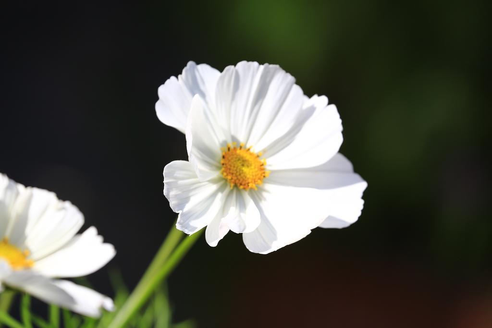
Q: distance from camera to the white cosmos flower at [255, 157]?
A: It's 25.1 centimetres away.
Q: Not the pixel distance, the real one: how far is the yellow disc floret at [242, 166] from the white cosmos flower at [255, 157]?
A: Roughly 0.6 centimetres.
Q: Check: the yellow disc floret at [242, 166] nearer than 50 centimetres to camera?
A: Yes
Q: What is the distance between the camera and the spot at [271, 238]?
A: I'd say 22.7 centimetres.
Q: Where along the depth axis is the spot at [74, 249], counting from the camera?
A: Roughly 20.0 centimetres from the viewpoint.
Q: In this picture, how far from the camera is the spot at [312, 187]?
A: Somewhere near 24.5 centimetres.
